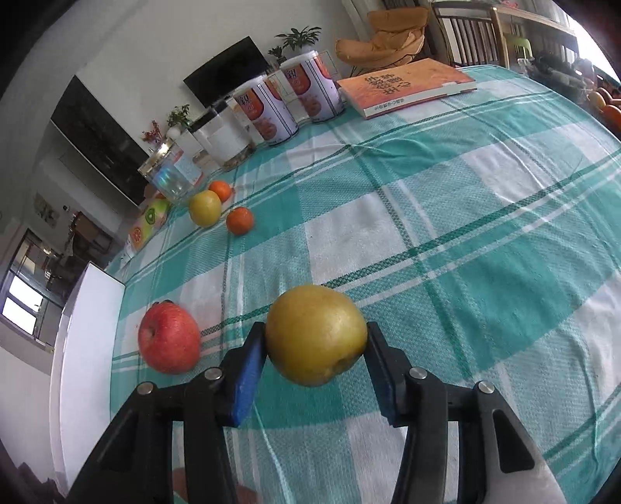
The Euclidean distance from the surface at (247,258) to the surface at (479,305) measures 21.2 cm.
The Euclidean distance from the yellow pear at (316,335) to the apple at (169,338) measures 14.5 cm.
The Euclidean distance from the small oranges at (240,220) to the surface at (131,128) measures 314.3 cm.
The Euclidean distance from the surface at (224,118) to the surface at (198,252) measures 23.2 cm.
